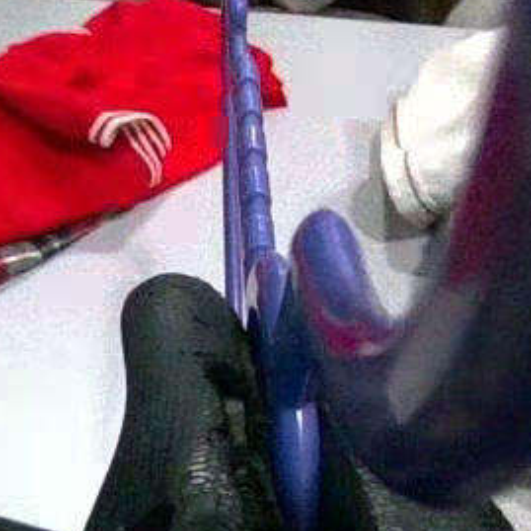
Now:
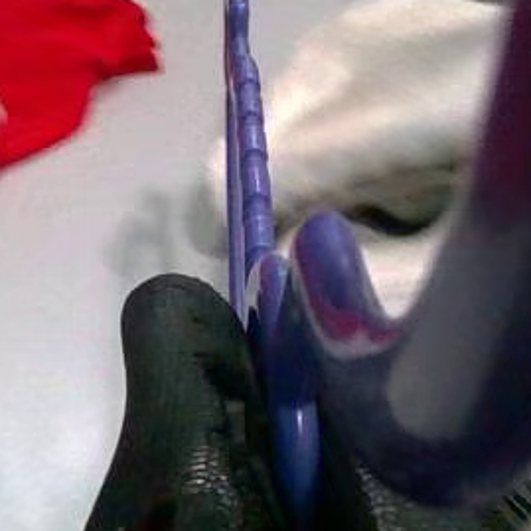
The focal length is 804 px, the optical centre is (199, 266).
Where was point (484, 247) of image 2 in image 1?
on the gripper
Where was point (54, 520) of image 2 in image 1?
hidden
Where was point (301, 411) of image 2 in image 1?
on the gripper
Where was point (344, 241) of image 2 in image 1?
on the gripper
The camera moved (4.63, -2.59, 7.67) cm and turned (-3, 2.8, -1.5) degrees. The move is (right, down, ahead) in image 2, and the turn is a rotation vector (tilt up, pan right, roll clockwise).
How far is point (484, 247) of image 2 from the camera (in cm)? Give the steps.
In image 1: it moves with the camera, so can't triangulate
Estimated depth ≈ 6.7 cm
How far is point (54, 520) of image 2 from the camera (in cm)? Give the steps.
In image 1: hidden, so can't triangulate
Estimated depth ≈ 20.6 cm
